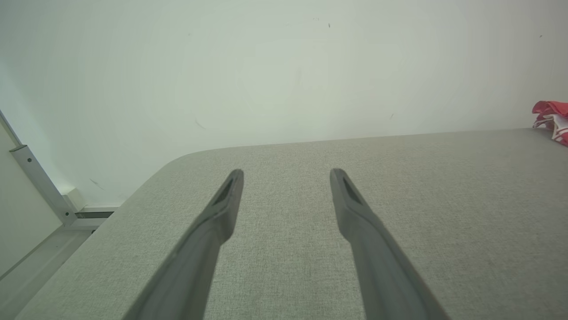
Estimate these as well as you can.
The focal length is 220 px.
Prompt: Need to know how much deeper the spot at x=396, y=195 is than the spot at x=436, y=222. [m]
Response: 0.045

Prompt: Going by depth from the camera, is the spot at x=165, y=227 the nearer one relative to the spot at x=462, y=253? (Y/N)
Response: N

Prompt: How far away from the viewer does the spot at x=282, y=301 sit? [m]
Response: 0.203

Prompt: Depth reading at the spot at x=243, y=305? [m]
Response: 0.203

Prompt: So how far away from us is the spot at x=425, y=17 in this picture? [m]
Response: 0.522

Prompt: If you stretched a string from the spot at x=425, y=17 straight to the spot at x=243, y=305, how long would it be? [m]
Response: 0.715

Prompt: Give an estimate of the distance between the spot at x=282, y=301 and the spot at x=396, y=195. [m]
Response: 0.203

